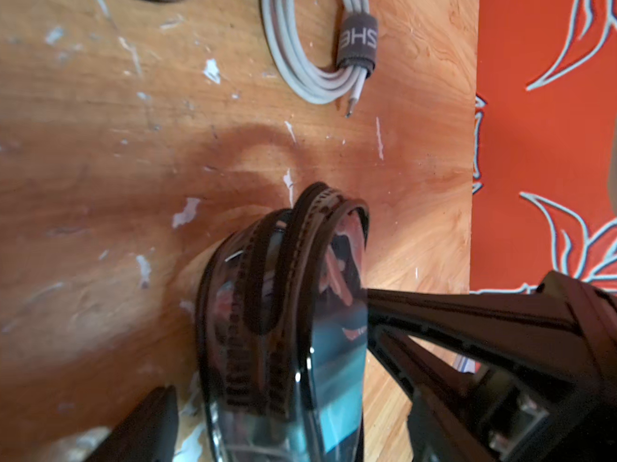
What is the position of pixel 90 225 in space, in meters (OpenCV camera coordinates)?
(-0.053, -0.001, 0.074)

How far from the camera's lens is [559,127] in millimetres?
527

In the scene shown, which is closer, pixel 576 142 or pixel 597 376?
pixel 597 376

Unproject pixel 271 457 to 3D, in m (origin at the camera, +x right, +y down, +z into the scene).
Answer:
(-0.010, 0.055, 0.082)

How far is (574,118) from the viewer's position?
51.5 centimetres

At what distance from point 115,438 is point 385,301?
0.10 meters

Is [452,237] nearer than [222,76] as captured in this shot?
No

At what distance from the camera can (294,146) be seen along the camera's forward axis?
0.14m

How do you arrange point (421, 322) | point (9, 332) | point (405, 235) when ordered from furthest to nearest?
point (405, 235)
point (421, 322)
point (9, 332)

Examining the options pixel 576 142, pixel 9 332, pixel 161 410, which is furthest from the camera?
pixel 576 142

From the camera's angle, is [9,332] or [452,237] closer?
[9,332]

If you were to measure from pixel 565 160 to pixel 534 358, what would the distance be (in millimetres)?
564

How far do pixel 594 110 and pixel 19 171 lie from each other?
68.0 cm

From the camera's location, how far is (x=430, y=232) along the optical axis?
0.33m

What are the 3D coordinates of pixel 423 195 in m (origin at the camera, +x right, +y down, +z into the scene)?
(0.108, -0.033, 0.305)

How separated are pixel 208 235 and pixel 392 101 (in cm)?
17.9

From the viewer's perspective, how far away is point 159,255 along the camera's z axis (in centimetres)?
8.9

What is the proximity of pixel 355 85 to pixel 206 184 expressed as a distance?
3.82 inches

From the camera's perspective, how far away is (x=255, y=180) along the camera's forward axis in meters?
0.12

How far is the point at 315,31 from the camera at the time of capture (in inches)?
5.76

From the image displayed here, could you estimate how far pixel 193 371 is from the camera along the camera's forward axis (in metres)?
0.10

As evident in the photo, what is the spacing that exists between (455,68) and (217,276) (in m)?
0.40

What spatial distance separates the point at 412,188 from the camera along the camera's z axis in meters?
0.28
